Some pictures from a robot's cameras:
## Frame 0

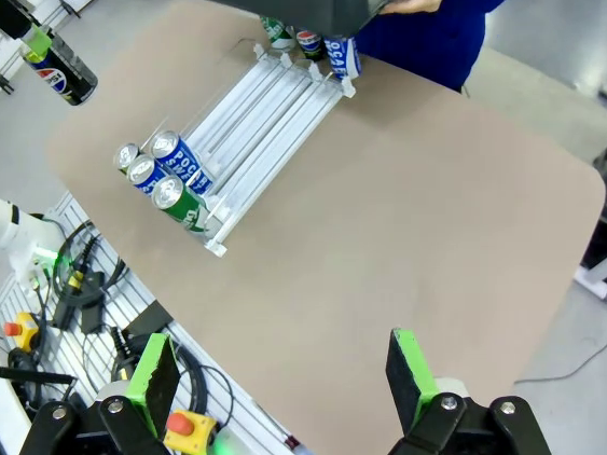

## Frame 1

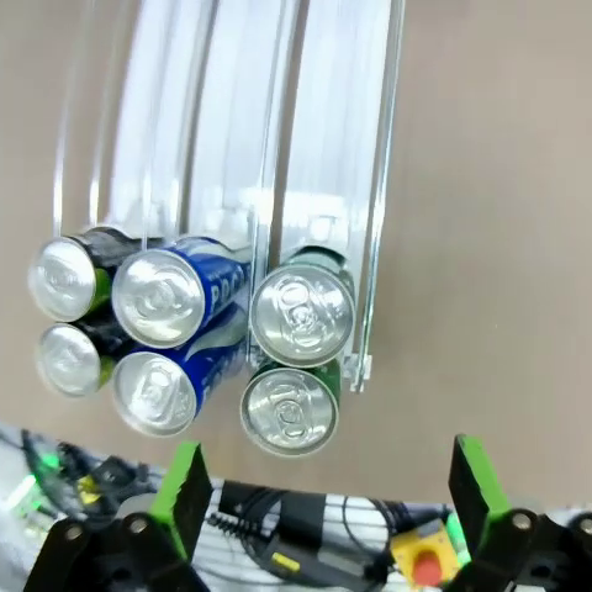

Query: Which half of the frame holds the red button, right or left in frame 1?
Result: right
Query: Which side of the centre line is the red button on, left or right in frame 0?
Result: left
